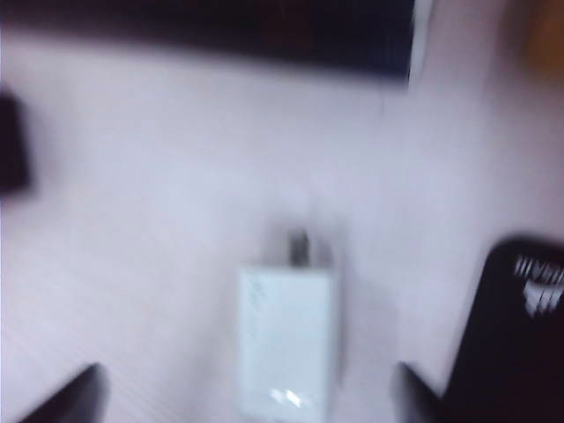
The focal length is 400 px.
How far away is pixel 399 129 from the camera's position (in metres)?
0.20

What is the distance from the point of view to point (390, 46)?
0.18 m

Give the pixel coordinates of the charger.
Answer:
(286, 339)

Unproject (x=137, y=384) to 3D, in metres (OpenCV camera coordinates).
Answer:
(-0.092, 0.107, 0.248)

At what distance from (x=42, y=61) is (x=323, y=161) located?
20.0 centimetres

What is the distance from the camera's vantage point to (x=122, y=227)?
25.2cm

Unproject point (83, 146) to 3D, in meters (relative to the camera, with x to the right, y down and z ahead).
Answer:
(-0.131, -0.041, 0.260)

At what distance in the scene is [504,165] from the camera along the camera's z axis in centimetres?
18.7

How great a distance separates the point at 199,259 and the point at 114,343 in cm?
8.1

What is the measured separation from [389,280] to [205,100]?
0.477 feet

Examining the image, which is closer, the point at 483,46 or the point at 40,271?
the point at 483,46

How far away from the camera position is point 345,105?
21.1 centimetres

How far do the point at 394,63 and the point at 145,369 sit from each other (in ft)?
0.73

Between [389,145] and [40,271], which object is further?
[40,271]

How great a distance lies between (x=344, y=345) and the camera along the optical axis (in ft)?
0.69

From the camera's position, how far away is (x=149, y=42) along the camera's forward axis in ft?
0.76

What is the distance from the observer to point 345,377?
0.690ft
